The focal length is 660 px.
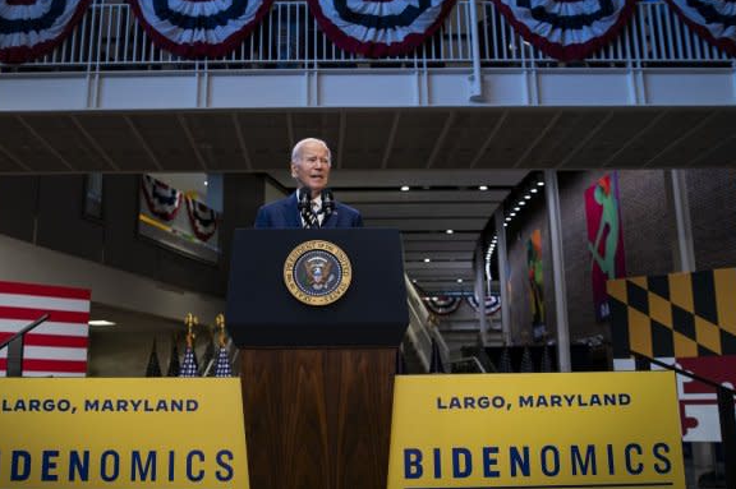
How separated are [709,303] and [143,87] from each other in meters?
8.11

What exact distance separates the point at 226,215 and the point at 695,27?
46.5 ft

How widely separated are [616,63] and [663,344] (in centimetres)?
415

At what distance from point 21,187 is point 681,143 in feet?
36.4

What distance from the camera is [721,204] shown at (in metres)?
13.7

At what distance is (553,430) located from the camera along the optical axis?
2.97 metres

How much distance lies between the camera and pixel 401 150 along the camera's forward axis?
10.0 m

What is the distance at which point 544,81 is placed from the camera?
8.90 m

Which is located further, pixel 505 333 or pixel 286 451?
pixel 505 333

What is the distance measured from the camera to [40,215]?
12.1 metres

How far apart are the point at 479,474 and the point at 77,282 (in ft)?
39.2

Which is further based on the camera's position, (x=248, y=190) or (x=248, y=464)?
(x=248, y=190)

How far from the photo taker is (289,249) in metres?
2.60

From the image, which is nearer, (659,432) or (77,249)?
(659,432)

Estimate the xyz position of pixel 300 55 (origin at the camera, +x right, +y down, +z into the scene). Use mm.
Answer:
(-966, -2708, 9339)

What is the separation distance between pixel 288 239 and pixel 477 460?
4.21 ft

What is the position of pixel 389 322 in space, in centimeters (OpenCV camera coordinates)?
(8, 30, 255)

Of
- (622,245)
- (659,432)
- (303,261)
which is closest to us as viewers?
(303,261)

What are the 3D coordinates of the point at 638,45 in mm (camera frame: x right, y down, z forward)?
(3704, -2740, 9186)

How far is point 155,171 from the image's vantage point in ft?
34.1

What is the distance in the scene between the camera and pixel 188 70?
28.5ft

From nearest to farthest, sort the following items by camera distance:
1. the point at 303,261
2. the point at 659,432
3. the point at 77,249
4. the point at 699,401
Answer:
the point at 303,261
the point at 659,432
the point at 699,401
the point at 77,249

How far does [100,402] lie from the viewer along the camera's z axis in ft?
9.46
